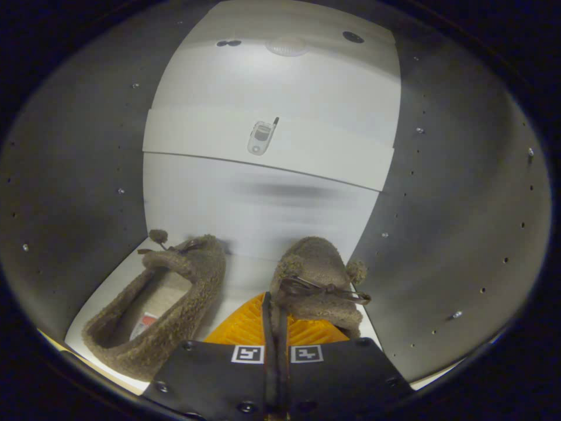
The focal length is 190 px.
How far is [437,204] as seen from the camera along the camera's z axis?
0.139 meters

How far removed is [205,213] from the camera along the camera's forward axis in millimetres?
252

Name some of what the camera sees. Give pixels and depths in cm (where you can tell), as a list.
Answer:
- fuzzy brown slipper [184,292]
- round fitting [288,47]
- white cabinet floor [244,275]: 24.3 cm
- white shelf [190,137]: 20.9 cm

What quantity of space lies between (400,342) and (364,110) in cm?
31.6

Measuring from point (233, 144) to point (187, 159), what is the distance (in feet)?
0.214

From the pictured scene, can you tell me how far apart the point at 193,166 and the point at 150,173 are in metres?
0.072

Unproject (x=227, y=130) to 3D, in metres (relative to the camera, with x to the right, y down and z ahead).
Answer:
(-0.065, -0.113, 0.209)

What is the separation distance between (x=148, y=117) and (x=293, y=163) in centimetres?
21.9

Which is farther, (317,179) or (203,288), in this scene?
(317,179)

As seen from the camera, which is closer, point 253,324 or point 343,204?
point 253,324

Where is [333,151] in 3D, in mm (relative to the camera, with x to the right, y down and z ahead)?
(66, -85, 225)

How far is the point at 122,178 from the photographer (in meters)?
0.179

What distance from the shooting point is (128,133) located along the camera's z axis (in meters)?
0.163

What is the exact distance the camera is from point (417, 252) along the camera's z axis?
6.04 inches

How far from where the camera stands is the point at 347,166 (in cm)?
23.2

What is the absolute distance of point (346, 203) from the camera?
0.826 feet

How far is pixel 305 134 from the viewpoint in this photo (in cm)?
21.6

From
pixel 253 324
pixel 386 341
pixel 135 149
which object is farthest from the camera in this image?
pixel 135 149
